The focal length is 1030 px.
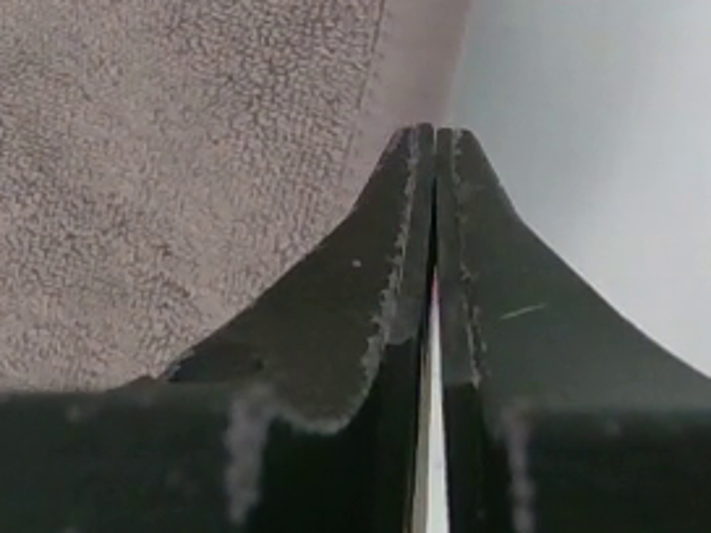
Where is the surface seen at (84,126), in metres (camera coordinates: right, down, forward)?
(-0.048, -0.026, 0.184)

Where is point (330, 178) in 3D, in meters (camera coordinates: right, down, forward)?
(-0.004, -0.017, 0.183)

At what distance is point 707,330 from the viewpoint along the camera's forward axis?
0.696 ft

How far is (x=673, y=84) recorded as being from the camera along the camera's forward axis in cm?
20.4

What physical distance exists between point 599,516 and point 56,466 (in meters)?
0.023

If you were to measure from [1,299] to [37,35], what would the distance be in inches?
1.97

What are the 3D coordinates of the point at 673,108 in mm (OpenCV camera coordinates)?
(66, -34, 205)

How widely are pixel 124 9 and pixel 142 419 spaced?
0.146m

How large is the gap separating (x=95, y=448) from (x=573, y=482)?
20mm

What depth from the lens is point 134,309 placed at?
19.5 cm

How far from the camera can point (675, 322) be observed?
0.213 m

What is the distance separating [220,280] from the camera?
19.1cm

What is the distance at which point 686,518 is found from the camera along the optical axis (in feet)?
0.140

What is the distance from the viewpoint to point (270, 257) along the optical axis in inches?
7.40

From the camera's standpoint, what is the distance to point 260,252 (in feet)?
0.617

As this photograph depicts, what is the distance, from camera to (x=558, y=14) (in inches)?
8.02
